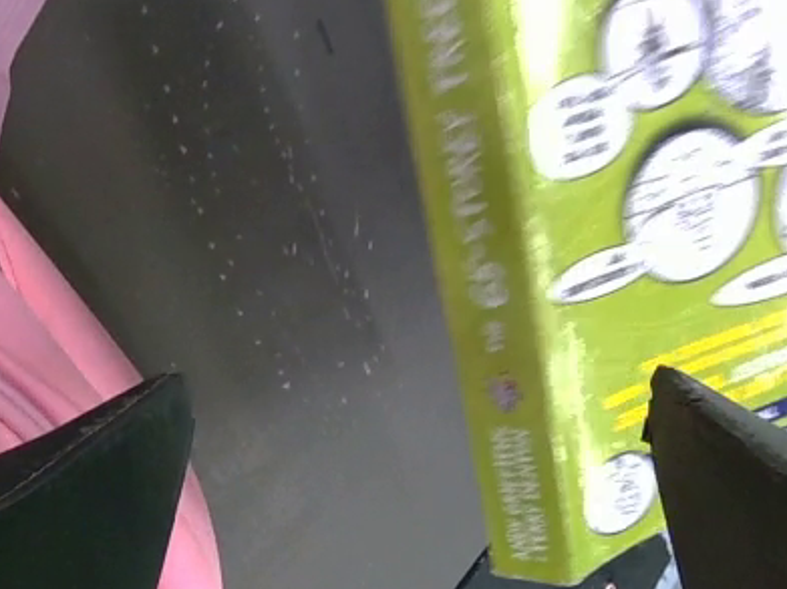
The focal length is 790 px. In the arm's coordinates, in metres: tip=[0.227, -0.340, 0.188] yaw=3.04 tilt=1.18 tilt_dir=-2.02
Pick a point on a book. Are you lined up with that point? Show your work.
Book: pixel (683, 149)
Going straight down, the gripper lands at: (114, 411)
Error right in the picture ≈ 0.061 m
Error up in the picture ≈ 0.055 m
Picture right, in the arm's axes = (cos(yaw), sin(yaw)) = (cos(3.04), sin(3.04)) = (-0.995, 0.101)
Picture up, in the arm's axes = (-sin(yaw), cos(yaw)) = (-0.101, -0.995)
Move = error right * picture right + error up * picture up = 0.061 * (-0.995, 0.101) + 0.055 * (-0.101, -0.995) = (-0.066, -0.049) m
Goal = tip + move = (0.227, -0.340) + (-0.066, -0.049) = (0.161, -0.389) m
Distance to move = sqrt((-0.066)^2 + (-0.049)^2) = 0.082 m
Lined up (within 0.02 m)? 0.082 >= 0.02, so no
